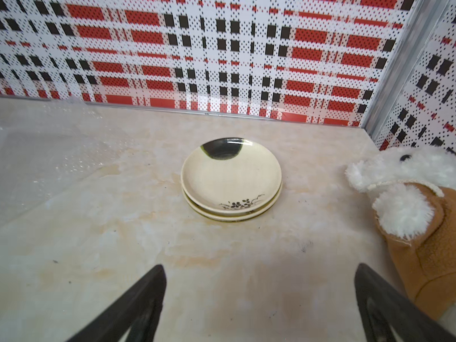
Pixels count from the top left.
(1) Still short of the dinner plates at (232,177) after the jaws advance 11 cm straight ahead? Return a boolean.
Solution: true
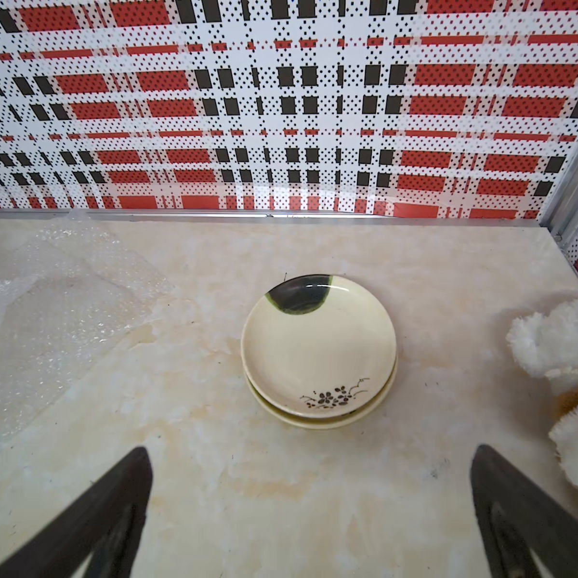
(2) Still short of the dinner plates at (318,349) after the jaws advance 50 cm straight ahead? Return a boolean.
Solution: false
